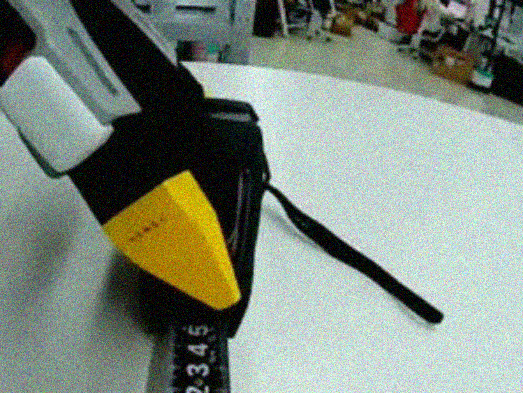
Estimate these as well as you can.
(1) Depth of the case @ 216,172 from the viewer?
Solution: It's about 0.141 m away.
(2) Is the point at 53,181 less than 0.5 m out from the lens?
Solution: Yep.
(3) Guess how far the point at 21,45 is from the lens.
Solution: Estimated at 0.099 m.
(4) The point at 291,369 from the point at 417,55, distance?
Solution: Somewhere around 4.974 m.
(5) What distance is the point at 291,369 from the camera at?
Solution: Roughly 0.165 m.
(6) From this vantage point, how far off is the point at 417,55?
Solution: About 4.370 m.
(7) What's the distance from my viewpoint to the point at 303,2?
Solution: Maybe 3.889 m.
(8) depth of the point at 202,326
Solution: 0.143 m or so.
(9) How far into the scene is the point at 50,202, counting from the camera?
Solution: Approximately 0.230 m.
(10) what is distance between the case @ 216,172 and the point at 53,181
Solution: approx 0.168 m
